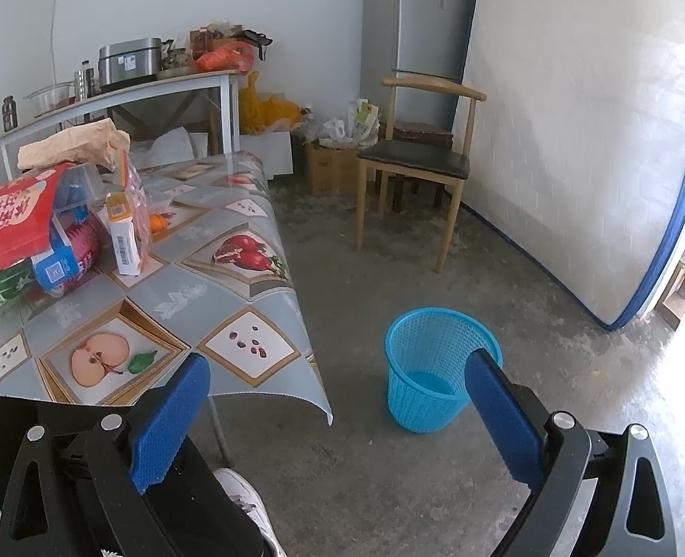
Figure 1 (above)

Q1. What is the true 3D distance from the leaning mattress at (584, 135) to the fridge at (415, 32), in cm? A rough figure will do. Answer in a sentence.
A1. A string stretched from the leaning mattress at (584, 135) to the fridge at (415, 32) would measure 120 cm.

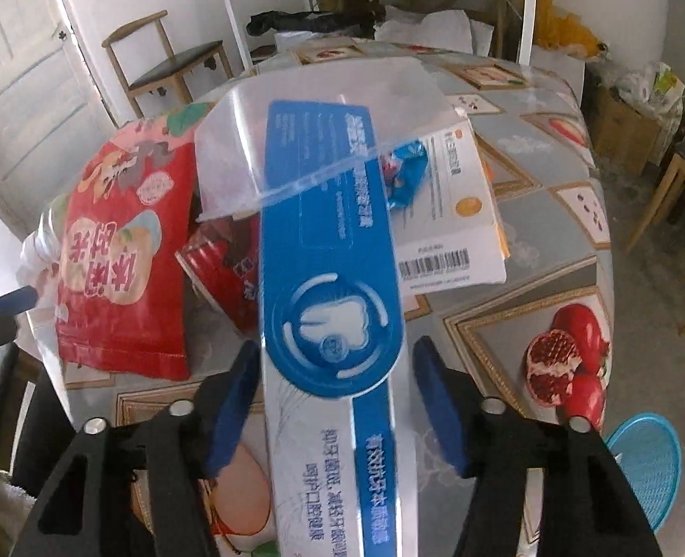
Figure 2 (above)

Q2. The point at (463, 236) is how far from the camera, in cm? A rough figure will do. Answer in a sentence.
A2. The photo places the point at (463, 236) at a depth of 15 cm.

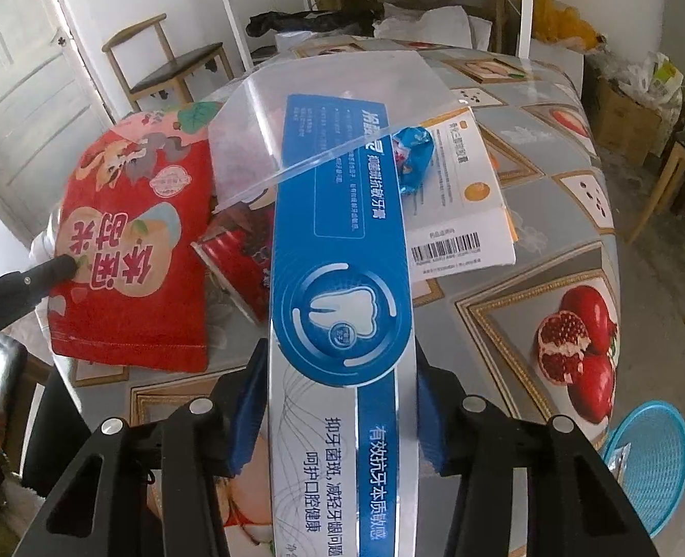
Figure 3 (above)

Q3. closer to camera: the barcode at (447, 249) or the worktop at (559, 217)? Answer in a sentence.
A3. Comparing how far the barcode at (447, 249) and the worktop at (559, 217) are from the camera, the nearer is the barcode.

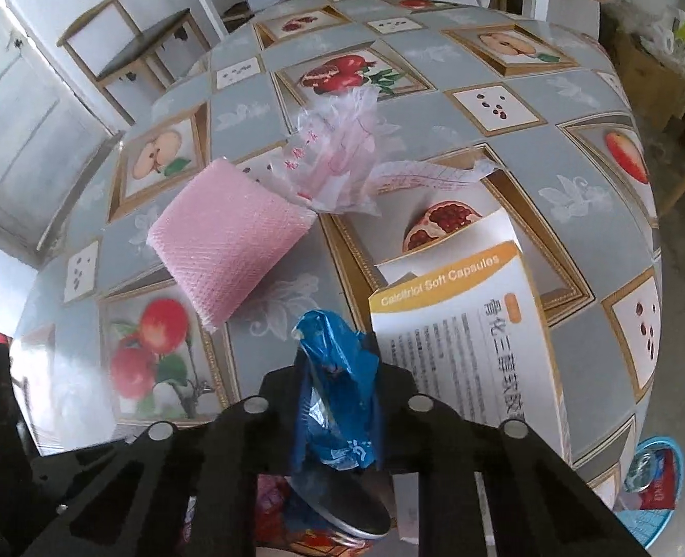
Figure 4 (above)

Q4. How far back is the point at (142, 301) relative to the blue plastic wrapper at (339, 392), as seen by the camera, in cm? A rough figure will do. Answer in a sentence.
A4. The depth gap between the blue plastic wrapper at (339, 392) and the farther point at (142, 301) is 10 cm.

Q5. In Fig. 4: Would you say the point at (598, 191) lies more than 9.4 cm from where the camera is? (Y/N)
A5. Y

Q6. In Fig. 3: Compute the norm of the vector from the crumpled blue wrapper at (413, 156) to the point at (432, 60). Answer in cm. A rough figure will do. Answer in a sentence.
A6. Measured point to point, the crumpled blue wrapper at (413, 156) and the point at (432, 60) are 40 cm apart.

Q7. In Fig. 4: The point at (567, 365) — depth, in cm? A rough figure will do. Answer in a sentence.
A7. The estimated depth of the point at (567, 365) from the camera is 13 cm.

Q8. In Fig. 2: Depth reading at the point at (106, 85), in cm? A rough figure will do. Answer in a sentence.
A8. Along the camera's viewing axis, the point at (106, 85) is 109 cm out.

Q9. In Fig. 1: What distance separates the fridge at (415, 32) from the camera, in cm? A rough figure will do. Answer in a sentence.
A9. Relative to the camera, the fridge at (415, 32) sits at a depth of 146 cm.

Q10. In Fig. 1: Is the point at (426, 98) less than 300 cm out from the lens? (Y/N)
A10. Y

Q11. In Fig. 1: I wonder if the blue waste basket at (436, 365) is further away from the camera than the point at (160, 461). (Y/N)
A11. Y

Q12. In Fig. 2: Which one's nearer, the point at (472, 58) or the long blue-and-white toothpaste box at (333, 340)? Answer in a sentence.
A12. Of the two, the point at (472, 58) and the long blue-and-white toothpaste box at (333, 340), the one nearest the camera is the long blue-and-white toothpaste box at (333, 340).

